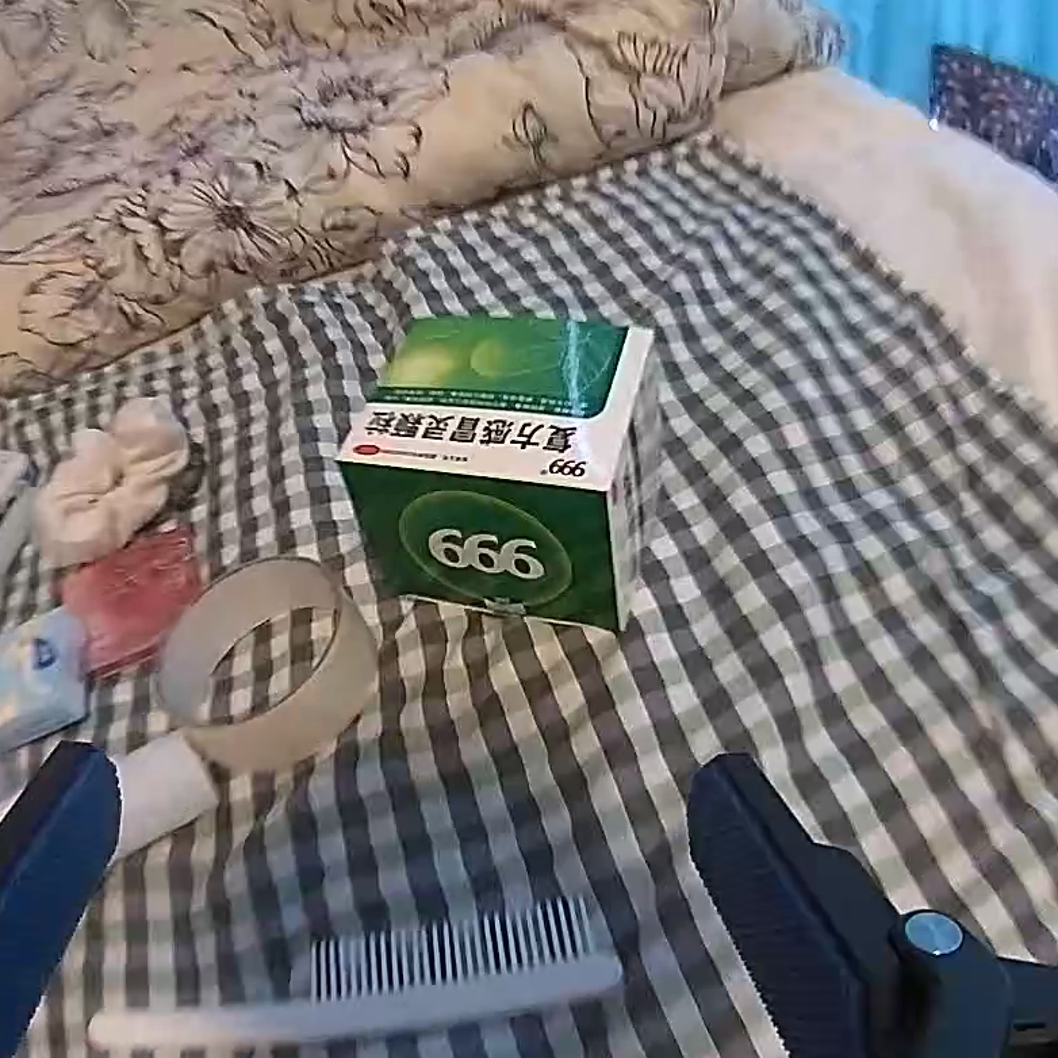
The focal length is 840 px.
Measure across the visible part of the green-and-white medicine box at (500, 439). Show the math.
True span ≈ 10.3 cm
Edge pixels: (473, 605), (521, 317)
Apparent span = √((521 - 473)² + (605 - 317)²) = 292 px
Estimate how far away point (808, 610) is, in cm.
26.3
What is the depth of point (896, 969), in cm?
6.3
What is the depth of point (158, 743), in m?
0.283
